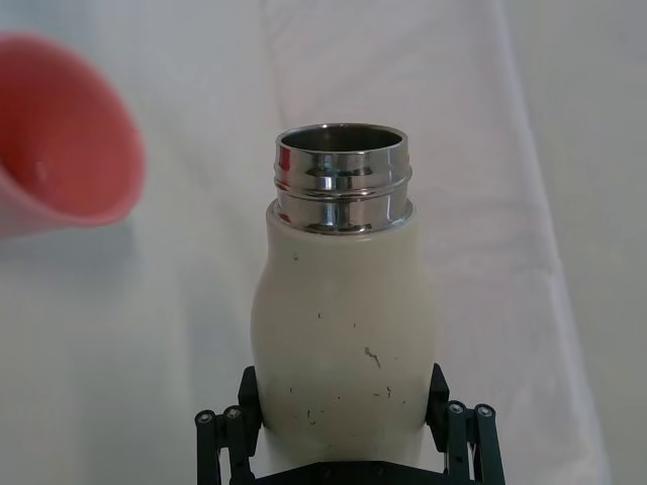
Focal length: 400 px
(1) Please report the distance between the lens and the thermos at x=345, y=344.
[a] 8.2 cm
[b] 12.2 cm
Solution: [b] 12.2 cm
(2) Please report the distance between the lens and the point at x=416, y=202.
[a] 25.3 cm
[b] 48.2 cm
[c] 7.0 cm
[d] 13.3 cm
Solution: [b] 48.2 cm
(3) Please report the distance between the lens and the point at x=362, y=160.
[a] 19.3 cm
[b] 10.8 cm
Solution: [b] 10.8 cm
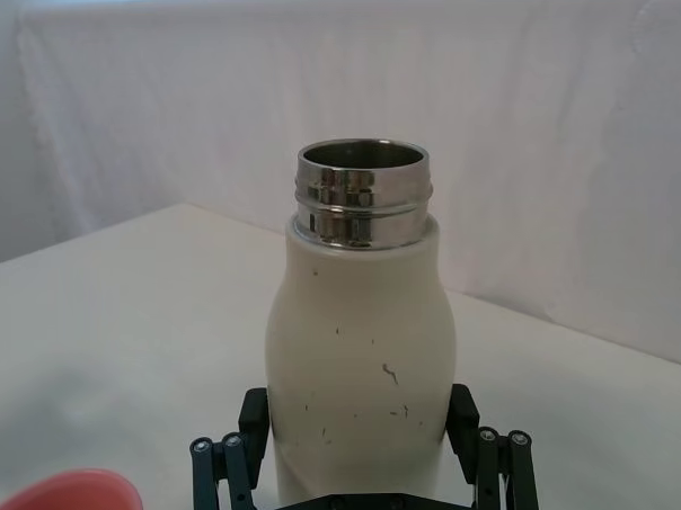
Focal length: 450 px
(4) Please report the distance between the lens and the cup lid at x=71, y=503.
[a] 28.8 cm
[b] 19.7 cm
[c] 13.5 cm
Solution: [b] 19.7 cm
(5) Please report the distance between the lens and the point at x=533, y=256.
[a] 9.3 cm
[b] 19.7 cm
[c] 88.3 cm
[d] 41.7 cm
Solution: [d] 41.7 cm
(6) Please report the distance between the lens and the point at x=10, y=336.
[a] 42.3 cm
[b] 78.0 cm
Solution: [a] 42.3 cm
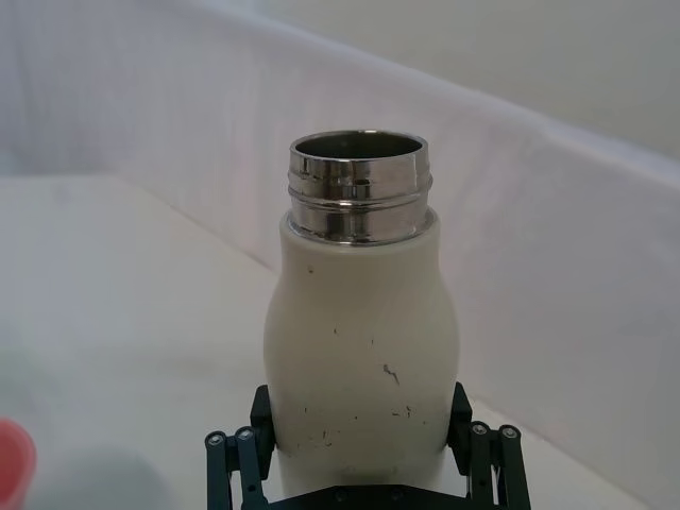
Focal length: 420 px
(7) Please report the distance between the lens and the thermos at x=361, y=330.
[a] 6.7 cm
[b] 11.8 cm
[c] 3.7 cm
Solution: [b] 11.8 cm
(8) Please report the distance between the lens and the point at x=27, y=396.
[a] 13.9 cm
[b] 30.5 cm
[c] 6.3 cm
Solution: [b] 30.5 cm
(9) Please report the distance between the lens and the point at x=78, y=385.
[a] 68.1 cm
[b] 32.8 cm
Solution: [b] 32.8 cm
